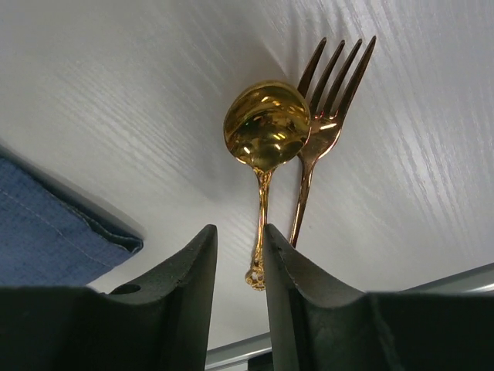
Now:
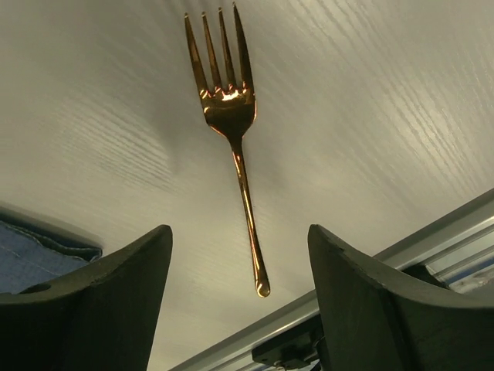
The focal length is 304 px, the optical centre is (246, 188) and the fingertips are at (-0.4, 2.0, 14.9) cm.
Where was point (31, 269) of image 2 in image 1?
[68, 249]
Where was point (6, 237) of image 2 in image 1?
[56, 214]
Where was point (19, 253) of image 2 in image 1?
[63, 232]
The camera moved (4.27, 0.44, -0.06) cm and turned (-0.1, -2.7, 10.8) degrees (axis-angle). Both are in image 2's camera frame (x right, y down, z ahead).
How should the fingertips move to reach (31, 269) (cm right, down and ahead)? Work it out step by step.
Match in image 1: (68, 249)
Lens distortion: small
Without the rotation = (68, 249) rotated by (0.1, 2.7, -10.8) degrees = (101, 277)
Shift in x = 101 − 31 = 70 px
Pixels from centre = 101 − 246 = -145 px
Depth = (focal length × move right − pixels from centre × move ahead) / shift = (304 × 4.27 − (-145) × (-0.06)) / 70 = (1298.08 − 8.7) / 70 = 1289.38 / 70 = 18.4 cm
Right of the camera ≈ -13.3 cm
Down from the camera ≈ 5.0 cm
Offset = (right, down, depth) − fingertips = (-13.3, 5.0, 18.4) − (-0.4, 2.0, 14.9) = (-12.9, 3.0, 3.5) cm
Between the fingers? no
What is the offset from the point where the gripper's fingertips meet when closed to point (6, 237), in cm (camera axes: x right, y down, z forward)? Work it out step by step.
Match in image 1: (56, 214)
Lens distortion: small
Without the rotation = (56, 214) rotated by (0.1, 2.7, -10.8) degrees = (83, 246)
Shift in x = 83 − 6 = 77 px
Pixels from centre = 83 − 246 = -163 px
Depth = (focal length × move right − pixels from centre × move ahead) / shift = (304 × 4.27 − (-163) × (-0.06)) / 77 = (1298.08 − 9.78) / 77 = 1288.3 / 77 = 16.7 cm
Right of the camera ≈ -13.4 cm
Down from the camera ≈ 2.8 cm
Offset = (right, down, depth) − fingertips = (-13.4, 2.8, 16.7) − (-0.4, 2.0, 14.9) = (-13.0, 0.8, 1.8) cm
Between the fingers? no
